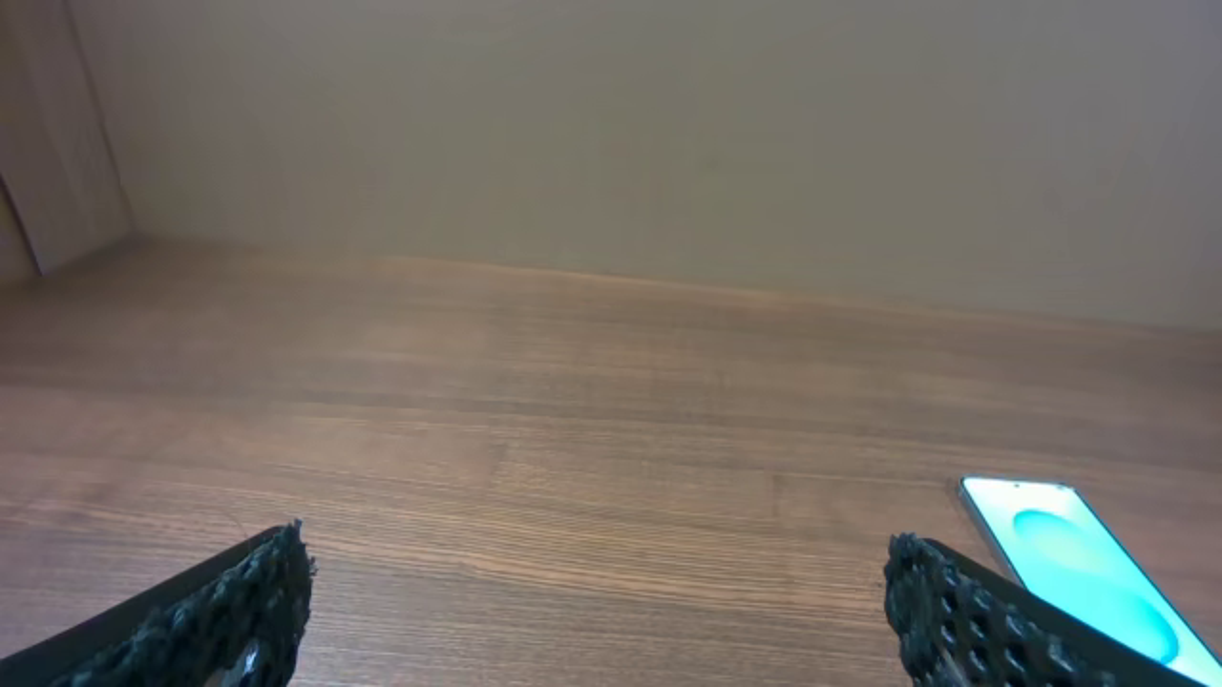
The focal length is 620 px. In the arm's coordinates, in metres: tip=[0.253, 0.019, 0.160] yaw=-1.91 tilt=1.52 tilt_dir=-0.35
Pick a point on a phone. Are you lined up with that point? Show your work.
Phone: at (1072, 563)
Spot straight below the gripper: below the image
Error right in the image ≈ 0.256 m
Error up in the image ≈ 0.159 m
Image right, in the arm's axes = (cos(yaw), sin(yaw)) = (cos(-1.91), sin(-1.91)) = (-0.333, -0.943)
Image up, in the arm's axes = (-sin(yaw), cos(yaw)) = (0.943, -0.333)
Move = error right × image right + error up × image up = 0.256 × (-0.333, -0.943) + 0.159 × (0.943, -0.333) = (0.065, -0.294) m
Target = tip + move = (0.253, 0.019) + (0.065, -0.294) = (0.318, -0.275) m
Distance to move = √(0.065² + (-0.294)²) = 0.301 m
Lined up (within 0.02 m)? 0.301 ≥ 0.02, so no
